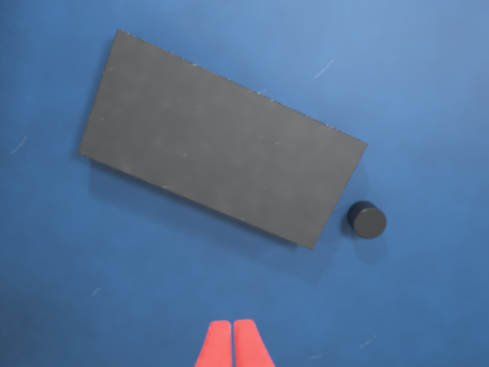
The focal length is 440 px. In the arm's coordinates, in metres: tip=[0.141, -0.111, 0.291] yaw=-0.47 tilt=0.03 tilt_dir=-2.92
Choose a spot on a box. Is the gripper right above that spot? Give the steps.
Box: at (217, 142)
Going straight down, the gripper lands at: (233, 153)
Gap right in the picture ≈ -0.013 m
Gap up in the picture ≈ 0.010 m
Picture right, in the arm's axes = (cos(yaw), sin(yaw)) = (cos(-0.47), sin(-0.47)) = (0.892, -0.453)
Picture up, in the arm's axes = (-sin(yaw), cos(yaw)) = (0.453, 0.892)
Move = gap right * picture right + gap up * picture up = -0.013 * (0.892, -0.453) + 0.010 * (0.453, 0.892) = (-0.007, 0.015) m
New position = tip + move = (0.141, -0.111) + (-0.007, 0.015) = (0.134, -0.096) m
Distance to move = sqrt((-0.007)^2 + 0.015^2) = 0.017 m
Lined up (within 0.02 m)? 0.017 < 0.02, so yes
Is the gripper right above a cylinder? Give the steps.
Cylinder: at (366, 220)
Going straight down, the gripper lands at: (233, 153)
Gap right in the picture ≈ 0.123 m
Gap up in the picture ≈ -0.068 m
Picture right, in the arm's axes = (cos(yaw), sin(yaw)) = (cos(-0.47), sin(-0.47)) = (0.892, -0.453)
Picture up, in the arm's axes = (-sin(yaw), cos(yaw)) = (0.453, 0.892)
Move = gap right * picture right + gap up * picture up = 0.123 * (0.892, -0.453) + (-0.068) * (0.453, 0.892) = (0.079, -0.116) m
New position = tip + move = (0.141, -0.111) + (0.079, -0.116) = (0.220, -0.227) m
Distance to move = sqrt(0.079^2 + (-0.116)^2) = 0.140 m
Lined up (within 0.02 m)? 0.140 >= 0.02, so no
